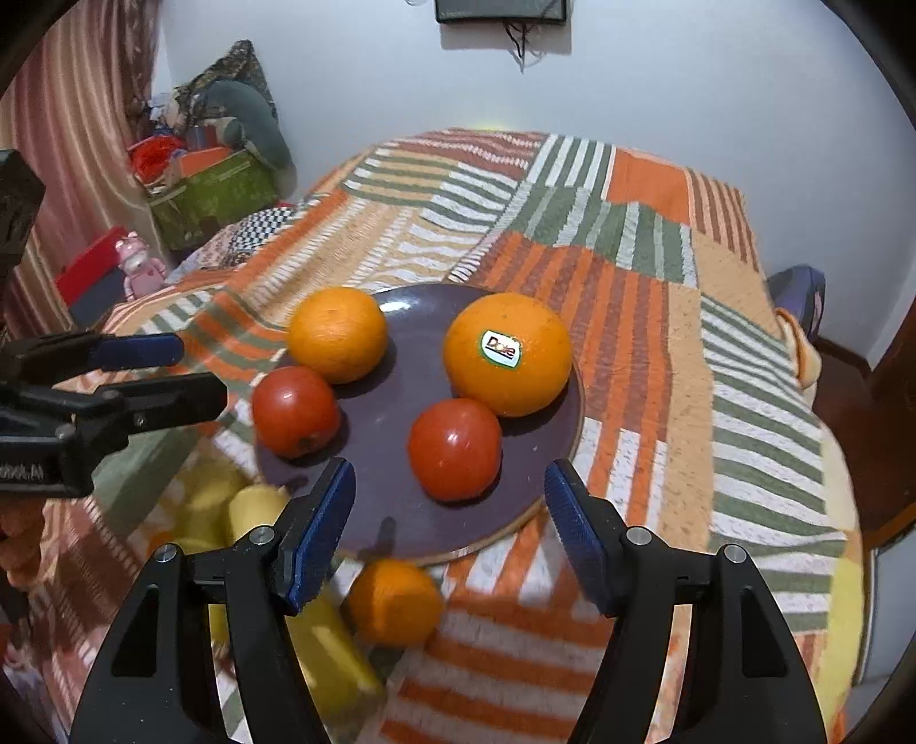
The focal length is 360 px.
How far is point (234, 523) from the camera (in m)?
0.124
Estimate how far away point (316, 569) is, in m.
0.070
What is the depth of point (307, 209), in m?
0.335
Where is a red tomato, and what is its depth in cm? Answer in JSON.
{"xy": [456, 438], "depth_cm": 14.7}
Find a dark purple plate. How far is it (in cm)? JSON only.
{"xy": [393, 520], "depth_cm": 16.1}
